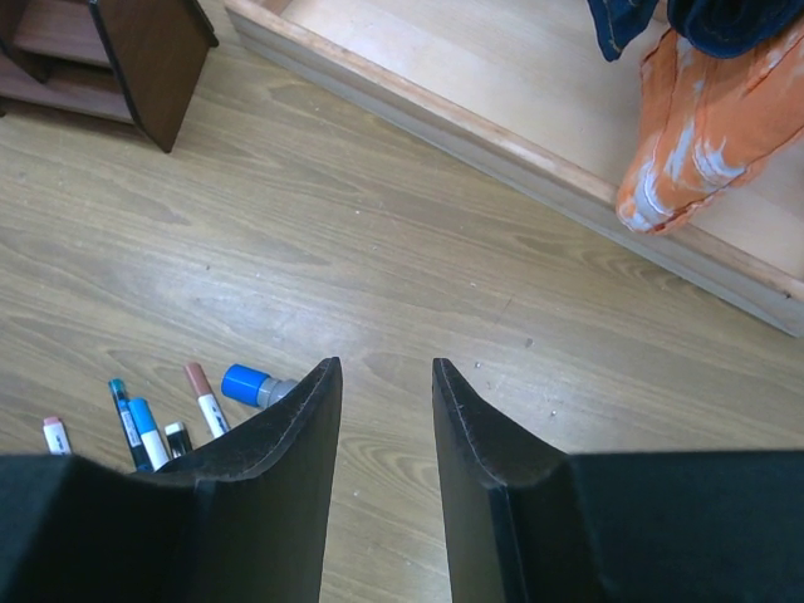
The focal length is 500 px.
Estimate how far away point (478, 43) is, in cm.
47.1
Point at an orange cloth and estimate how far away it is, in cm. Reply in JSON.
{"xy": [719, 116], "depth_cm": 26.0}
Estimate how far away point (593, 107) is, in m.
0.450
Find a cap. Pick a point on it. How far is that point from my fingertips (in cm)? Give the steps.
Where the fingertips would meet: at (385, 369), depth ≈ 14.9 cm
Cap: at (241, 382), depth ≈ 38.4 cm
Ahead = object depth − fingertip depth = 38.4 − 14.9 = 23.5 cm
Right of the fingertips ≈ -12.2 cm
Down from the fingertips ≈ 4.2 cm
Total distance = √(ahead² + right² + down²) = √(23.5² + (-12.2)² + 4.2²) = 26.8 cm
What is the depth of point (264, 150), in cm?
46.0
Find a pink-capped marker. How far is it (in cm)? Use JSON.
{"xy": [57, 440], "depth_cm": 40.2}
